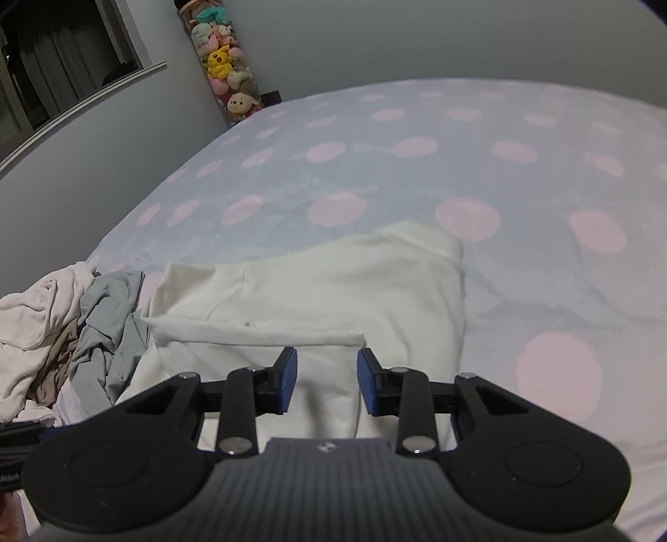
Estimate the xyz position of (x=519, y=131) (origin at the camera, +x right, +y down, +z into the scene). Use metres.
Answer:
(0.308, -0.234, 0.388)

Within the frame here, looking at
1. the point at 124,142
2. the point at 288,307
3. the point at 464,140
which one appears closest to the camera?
the point at 288,307

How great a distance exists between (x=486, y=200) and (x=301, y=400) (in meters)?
0.27

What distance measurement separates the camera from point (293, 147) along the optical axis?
54.7 centimetres

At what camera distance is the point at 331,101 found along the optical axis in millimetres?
740

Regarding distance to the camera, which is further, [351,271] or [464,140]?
[464,140]

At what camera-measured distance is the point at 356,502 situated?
0.04 m

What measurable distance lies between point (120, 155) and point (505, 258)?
162.6 centimetres

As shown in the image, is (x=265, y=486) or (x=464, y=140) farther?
(x=464, y=140)

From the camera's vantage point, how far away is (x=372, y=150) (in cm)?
44.0

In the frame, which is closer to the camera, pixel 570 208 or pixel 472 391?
pixel 472 391

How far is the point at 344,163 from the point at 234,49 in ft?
5.42

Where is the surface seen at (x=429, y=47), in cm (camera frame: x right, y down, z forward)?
(50.1, -113.7, 116.2)

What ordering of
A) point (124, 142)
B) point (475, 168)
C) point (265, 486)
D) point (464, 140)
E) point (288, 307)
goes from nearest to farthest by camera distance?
point (265, 486)
point (288, 307)
point (475, 168)
point (464, 140)
point (124, 142)

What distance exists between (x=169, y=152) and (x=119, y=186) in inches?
14.72

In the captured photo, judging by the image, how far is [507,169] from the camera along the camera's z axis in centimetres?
32.4

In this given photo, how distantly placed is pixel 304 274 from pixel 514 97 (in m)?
0.64

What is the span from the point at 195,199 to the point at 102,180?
1.07 m

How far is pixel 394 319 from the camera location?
18.6 cm

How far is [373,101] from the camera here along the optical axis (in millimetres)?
653

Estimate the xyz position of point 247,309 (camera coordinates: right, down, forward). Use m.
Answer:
(-0.060, 0.024, 0.226)

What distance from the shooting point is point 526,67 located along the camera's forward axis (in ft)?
3.29

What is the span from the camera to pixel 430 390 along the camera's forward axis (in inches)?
3.20
